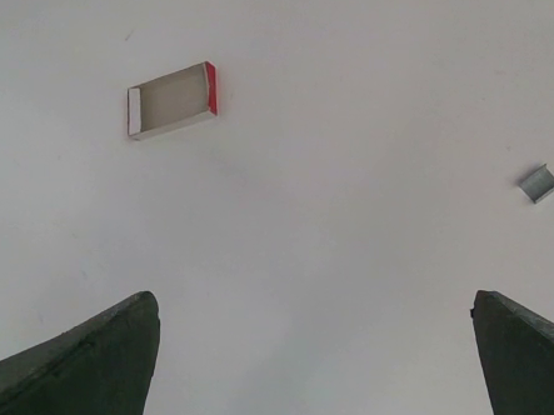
- more distant of point [138, 126] / point [64, 378]: Point [138, 126].
- more distant of point [345, 338] / point [236, 94]: Point [236, 94].
- depth reading for point [357, 133]: 0.327 meters.
- point [64, 378] to point [357, 133] straight line: 0.257 meters.
- distance between point [138, 126] and point [344, 96]: 0.149 meters.
- point [344, 96] camera range: 0.337 meters.
- depth at point [352, 131]: 0.328 meters.
